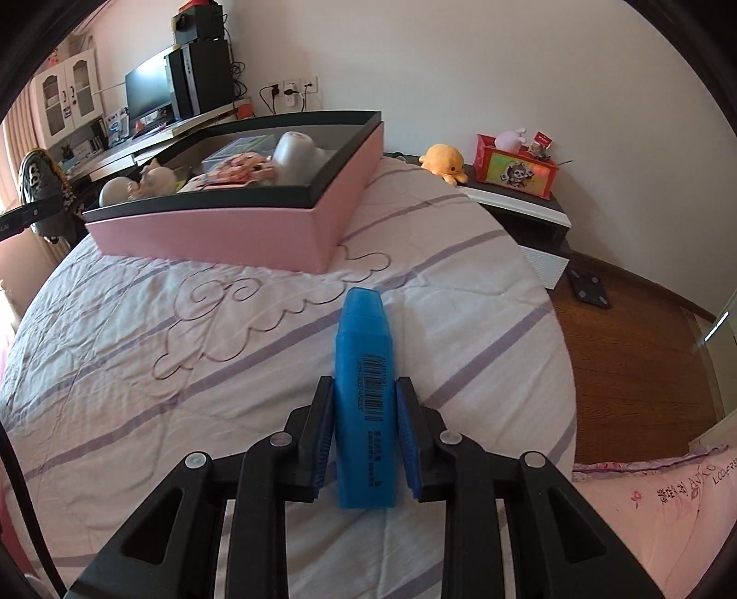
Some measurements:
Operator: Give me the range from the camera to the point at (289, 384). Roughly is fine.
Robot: About 124 mm.
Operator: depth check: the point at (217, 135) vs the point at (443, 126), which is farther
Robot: The point at (443, 126).
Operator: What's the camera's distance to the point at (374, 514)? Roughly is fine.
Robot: About 88 mm.
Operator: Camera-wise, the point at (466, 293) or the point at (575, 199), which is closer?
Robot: The point at (466, 293).
